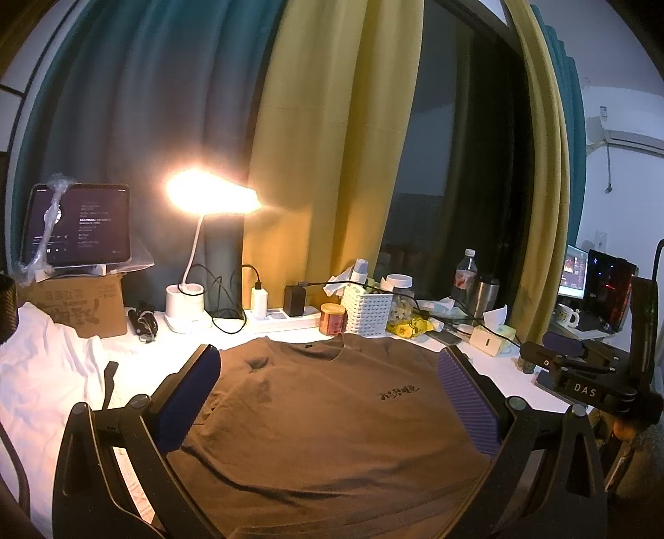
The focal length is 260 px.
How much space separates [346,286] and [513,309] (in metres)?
0.658

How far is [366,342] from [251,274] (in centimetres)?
29.5

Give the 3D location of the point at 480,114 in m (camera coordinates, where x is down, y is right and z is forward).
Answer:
(-0.779, 0.729, 0.902)

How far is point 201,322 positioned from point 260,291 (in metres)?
0.153

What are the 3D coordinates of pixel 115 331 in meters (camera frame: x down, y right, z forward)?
(0.112, -0.415, 0.353)

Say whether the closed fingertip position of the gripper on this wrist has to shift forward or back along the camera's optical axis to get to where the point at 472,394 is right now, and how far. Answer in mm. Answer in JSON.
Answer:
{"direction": "back", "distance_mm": 57}

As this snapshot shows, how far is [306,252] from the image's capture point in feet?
1.896

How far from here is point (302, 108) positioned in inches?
17.59

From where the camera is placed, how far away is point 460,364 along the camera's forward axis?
87mm

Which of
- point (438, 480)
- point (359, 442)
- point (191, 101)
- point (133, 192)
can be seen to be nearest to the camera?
point (438, 480)

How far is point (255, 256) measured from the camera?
551mm

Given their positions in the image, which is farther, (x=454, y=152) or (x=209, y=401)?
(x=454, y=152)

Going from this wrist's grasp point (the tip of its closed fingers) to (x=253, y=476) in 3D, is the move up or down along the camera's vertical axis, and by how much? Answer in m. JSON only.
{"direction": "down", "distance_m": 0.182}

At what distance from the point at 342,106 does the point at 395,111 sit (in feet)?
0.423

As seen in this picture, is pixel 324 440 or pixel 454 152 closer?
pixel 324 440

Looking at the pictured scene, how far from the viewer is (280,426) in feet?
0.942

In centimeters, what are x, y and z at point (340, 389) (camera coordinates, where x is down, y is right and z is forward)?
(18.8, 1.6, 38.7)

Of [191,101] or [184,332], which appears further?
[184,332]

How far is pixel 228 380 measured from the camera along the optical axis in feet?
1.067

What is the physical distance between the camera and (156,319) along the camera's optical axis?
0.467m

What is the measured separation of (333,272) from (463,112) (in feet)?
3.529

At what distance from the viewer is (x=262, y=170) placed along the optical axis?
18.94 inches

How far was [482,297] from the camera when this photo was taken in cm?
64.8

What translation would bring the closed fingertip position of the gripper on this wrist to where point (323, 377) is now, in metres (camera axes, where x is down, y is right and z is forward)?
(0.142, -0.013, 0.279)

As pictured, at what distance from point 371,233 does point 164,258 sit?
47.0 centimetres

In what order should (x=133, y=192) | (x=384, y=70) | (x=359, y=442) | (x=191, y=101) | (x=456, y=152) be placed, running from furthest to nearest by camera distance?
(x=456, y=152)
(x=384, y=70)
(x=133, y=192)
(x=191, y=101)
(x=359, y=442)

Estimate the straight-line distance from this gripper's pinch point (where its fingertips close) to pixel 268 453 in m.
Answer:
0.218
